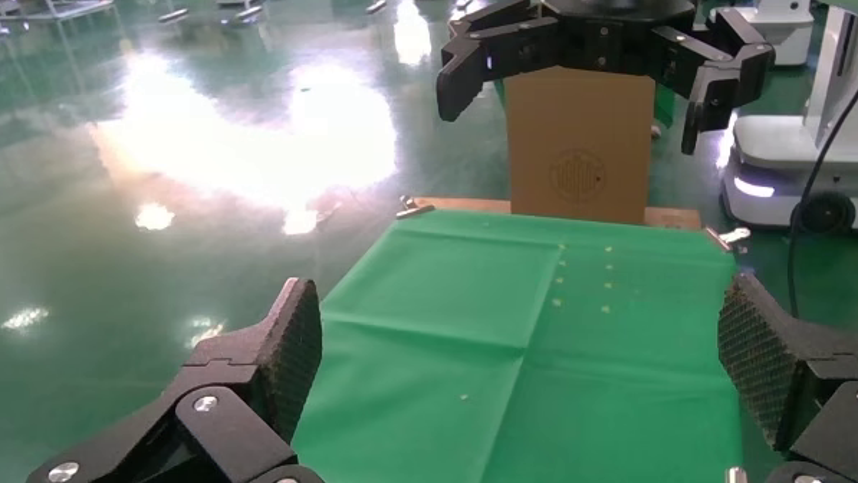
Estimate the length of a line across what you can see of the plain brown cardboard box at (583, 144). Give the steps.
Real size ~ 37.6 cm
Opposite edges: (509, 140), (650, 149)
Size in the image = sqrt((650 - 509)**2 + (149 - 140)**2) = 141 px
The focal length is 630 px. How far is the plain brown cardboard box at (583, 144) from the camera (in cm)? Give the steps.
Distance from the camera = focal length * real size / size in the image = 630 * 37.6 / 141 = 168.0 cm
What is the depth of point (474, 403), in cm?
75.6
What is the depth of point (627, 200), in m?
1.76
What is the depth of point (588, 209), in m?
1.80
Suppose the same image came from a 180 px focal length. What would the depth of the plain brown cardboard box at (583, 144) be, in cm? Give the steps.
Distance from the camera = focal length * real size / size in the image = 180 * 37.6 / 141 = 48.0 cm
